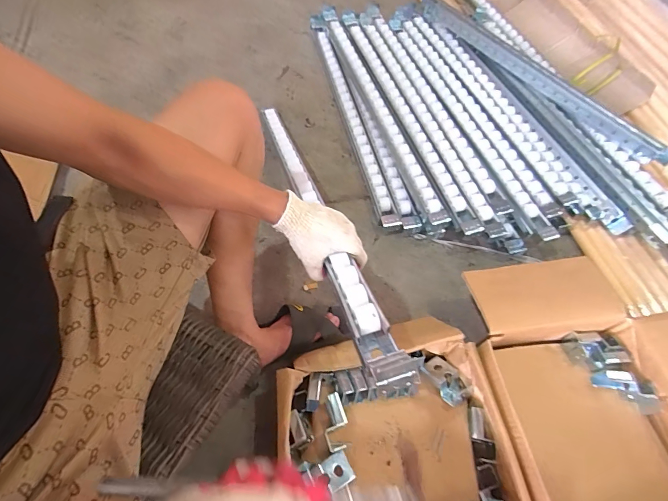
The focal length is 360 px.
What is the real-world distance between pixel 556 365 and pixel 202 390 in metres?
0.630

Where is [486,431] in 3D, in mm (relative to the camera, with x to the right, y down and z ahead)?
(260, 308, 618)

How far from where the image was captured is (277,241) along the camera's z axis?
0.837 meters

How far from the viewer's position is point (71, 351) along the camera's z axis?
1.217ft

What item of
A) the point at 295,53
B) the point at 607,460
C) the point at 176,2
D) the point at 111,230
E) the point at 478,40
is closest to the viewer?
the point at 111,230

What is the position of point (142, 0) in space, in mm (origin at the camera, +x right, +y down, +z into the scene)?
(-805, -1049, 1527)

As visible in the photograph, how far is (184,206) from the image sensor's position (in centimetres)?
48.1

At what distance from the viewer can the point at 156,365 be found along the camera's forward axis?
46.0 centimetres

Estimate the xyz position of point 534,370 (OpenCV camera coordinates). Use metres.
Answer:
(0.377, 0.225, 0.683)

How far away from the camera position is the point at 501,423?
573mm

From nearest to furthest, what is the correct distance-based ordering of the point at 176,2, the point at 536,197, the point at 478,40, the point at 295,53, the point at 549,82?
1. the point at 536,197
2. the point at 549,82
3. the point at 478,40
4. the point at 295,53
5. the point at 176,2

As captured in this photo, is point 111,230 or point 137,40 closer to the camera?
point 111,230

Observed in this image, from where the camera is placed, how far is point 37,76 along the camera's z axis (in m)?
0.304

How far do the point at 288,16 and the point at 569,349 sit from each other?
1.400 meters

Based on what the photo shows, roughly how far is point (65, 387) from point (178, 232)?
0.207 metres

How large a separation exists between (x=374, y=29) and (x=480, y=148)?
23.38 inches

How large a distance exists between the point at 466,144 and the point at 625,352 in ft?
1.841

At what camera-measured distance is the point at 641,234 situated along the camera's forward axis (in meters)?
0.869

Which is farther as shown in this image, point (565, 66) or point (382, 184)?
point (565, 66)

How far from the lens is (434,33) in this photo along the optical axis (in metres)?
1.172

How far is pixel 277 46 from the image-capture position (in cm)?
127.9

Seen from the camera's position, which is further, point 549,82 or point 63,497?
point 549,82

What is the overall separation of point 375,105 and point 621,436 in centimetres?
90.3
